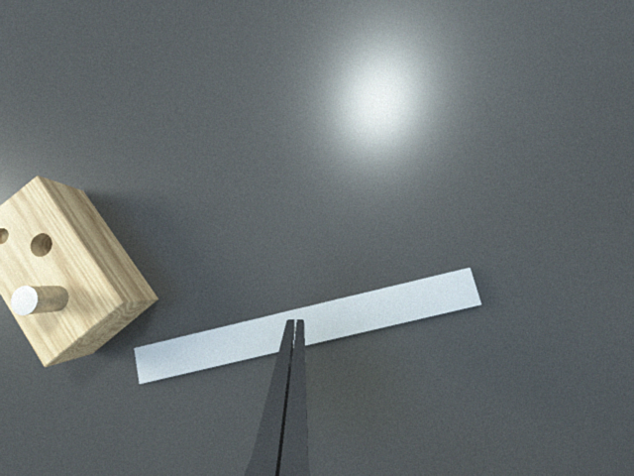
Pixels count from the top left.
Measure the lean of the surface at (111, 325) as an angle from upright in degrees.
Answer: 0°
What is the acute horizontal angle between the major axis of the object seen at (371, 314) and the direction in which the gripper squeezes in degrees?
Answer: 13°
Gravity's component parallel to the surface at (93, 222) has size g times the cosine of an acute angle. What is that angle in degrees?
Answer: 0°
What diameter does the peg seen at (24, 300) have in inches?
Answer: 0.5 inches
